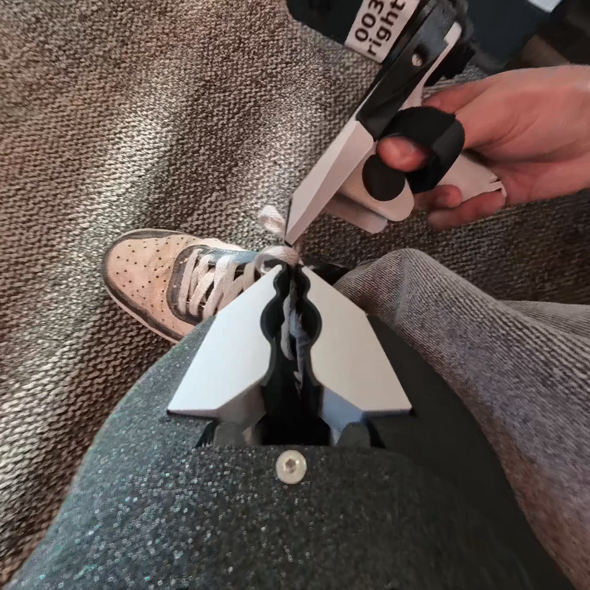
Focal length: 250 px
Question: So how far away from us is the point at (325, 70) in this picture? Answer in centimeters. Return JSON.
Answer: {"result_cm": 32.2}

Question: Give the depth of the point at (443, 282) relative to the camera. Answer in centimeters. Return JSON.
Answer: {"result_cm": 9.1}

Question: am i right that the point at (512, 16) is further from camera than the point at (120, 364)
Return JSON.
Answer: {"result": true}

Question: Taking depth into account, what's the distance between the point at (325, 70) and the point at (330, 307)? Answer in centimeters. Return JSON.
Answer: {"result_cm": 37.0}

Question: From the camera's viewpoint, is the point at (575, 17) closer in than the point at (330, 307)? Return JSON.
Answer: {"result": false}

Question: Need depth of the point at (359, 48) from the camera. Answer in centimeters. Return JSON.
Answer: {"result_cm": 17.1}

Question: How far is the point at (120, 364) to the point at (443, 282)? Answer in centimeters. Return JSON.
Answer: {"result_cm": 28.3}

